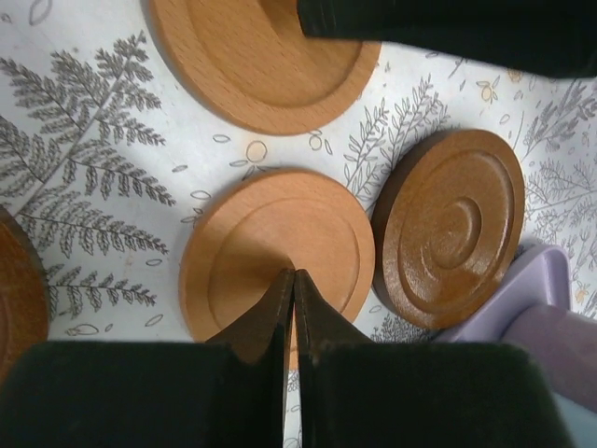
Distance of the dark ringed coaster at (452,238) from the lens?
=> 19.7 cm
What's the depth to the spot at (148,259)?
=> 12.8 cm
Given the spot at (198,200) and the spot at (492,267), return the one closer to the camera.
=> The spot at (198,200)
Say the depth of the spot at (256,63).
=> 12.4 cm
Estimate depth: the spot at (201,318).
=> 13.6 cm
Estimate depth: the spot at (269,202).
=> 13.8 cm
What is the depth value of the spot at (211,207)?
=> 13.3 cm
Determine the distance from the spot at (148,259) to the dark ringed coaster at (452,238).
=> 15.3 cm
